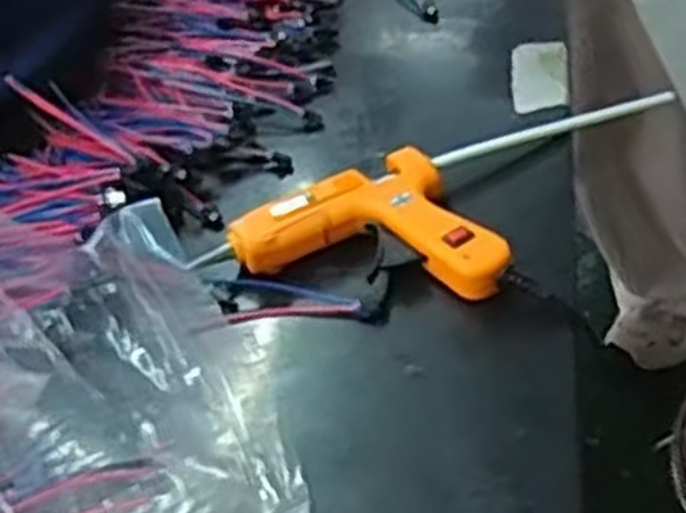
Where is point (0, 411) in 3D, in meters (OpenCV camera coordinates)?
(-0.155, 0.071, 0.518)

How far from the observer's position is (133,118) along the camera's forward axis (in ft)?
2.20

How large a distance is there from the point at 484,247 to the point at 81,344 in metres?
0.20

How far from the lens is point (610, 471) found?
133.5 centimetres

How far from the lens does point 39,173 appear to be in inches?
24.98

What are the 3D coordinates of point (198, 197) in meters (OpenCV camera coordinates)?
(-0.083, -0.035, 0.638)

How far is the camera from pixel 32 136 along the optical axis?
0.68m

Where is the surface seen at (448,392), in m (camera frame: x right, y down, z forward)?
(0.051, 0.065, 0.501)

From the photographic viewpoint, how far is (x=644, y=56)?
1.08 metres

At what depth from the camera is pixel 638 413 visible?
4.674 feet

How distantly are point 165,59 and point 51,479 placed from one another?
0.33m

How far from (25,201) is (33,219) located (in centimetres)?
2.3

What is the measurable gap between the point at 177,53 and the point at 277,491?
358 mm

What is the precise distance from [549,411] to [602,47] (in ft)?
2.33

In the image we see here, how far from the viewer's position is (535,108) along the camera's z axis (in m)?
0.67

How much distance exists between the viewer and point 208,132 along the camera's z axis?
65.5cm

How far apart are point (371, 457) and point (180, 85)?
0.32 meters

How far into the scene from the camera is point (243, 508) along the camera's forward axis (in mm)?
464
